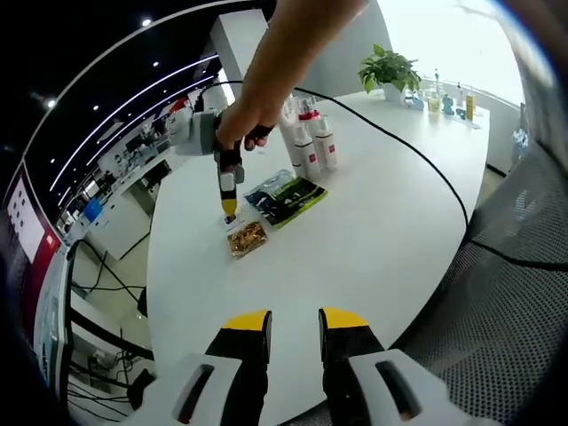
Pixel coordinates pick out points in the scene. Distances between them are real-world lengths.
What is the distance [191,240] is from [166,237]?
114 millimetres

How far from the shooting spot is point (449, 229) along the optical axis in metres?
0.202

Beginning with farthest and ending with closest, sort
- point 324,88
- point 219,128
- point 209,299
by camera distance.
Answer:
point 324,88 > point 209,299 > point 219,128

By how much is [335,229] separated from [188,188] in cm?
55.1

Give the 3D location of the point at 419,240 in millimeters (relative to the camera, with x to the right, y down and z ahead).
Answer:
(172, 22, 211)

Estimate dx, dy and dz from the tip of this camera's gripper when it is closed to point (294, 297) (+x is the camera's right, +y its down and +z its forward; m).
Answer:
(0.005, 0.038, 0.088)

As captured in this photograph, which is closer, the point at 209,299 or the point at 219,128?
the point at 219,128

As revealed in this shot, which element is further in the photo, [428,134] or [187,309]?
[428,134]

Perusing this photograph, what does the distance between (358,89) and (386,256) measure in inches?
114.43

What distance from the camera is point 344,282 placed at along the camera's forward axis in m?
0.207

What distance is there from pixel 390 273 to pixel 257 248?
0.642ft

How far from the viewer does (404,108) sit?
0.673 meters

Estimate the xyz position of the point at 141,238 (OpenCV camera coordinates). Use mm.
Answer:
(-2200, 209, 2069)

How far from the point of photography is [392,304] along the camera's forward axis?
0.552 ft

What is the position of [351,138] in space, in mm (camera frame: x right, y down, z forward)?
(177, -256, 497)

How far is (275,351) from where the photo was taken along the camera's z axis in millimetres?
169

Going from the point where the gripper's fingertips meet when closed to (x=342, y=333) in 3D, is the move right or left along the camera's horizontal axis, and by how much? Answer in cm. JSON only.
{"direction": "right", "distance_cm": 2.7}

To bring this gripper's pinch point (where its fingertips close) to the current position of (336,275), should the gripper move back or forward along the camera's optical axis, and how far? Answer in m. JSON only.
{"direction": "forward", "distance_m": 0.093}

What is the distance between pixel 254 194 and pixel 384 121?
1.846 feet

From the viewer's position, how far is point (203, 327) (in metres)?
0.206

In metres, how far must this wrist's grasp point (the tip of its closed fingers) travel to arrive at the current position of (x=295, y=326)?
0.088

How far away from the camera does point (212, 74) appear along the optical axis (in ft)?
13.242

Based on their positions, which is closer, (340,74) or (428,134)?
(428,134)

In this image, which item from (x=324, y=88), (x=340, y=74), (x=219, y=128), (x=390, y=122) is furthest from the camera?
(x=324, y=88)

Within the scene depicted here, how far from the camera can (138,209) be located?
1964mm

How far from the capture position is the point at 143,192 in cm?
225.5

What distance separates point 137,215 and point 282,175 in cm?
262.6
